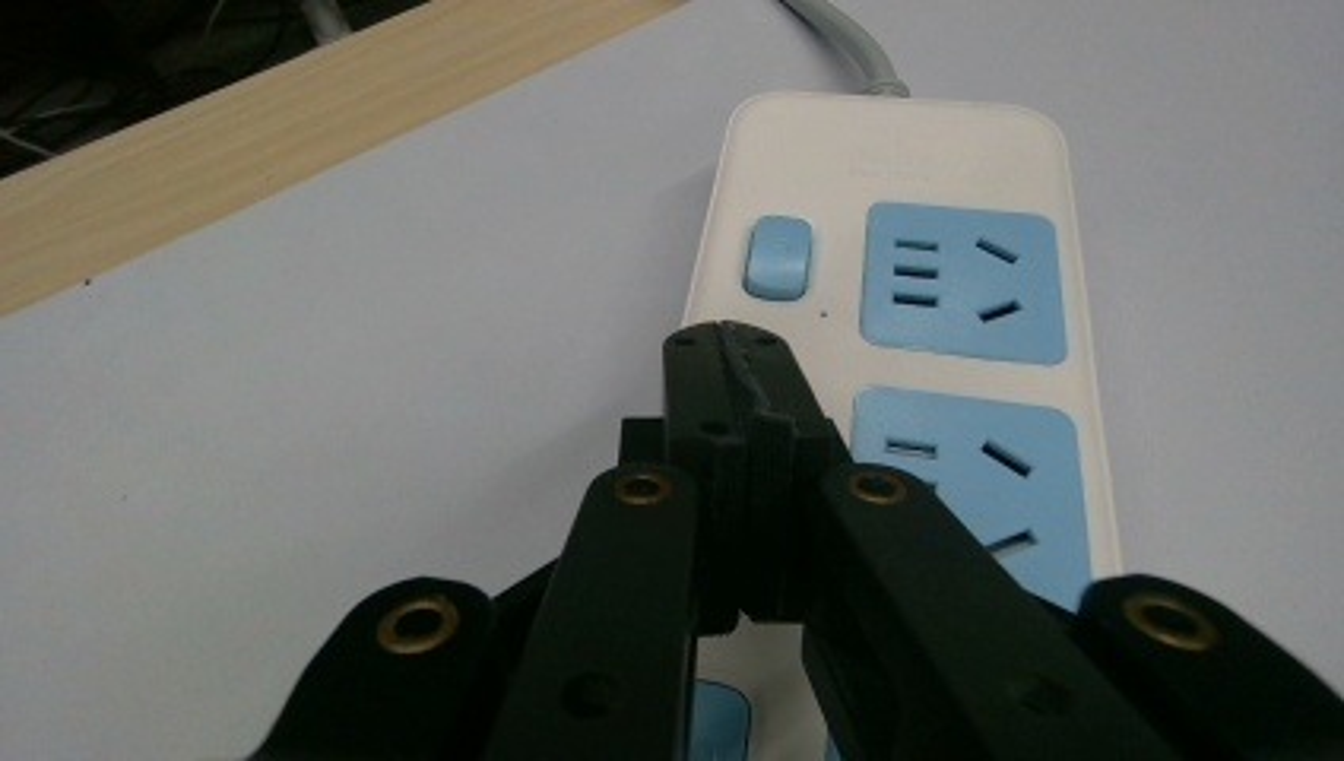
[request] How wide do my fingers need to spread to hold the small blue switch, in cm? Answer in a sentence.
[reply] It's about 1.2 centimetres across.
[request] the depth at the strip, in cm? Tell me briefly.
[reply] Roughly 13.9 centimetres from the viewpoint.
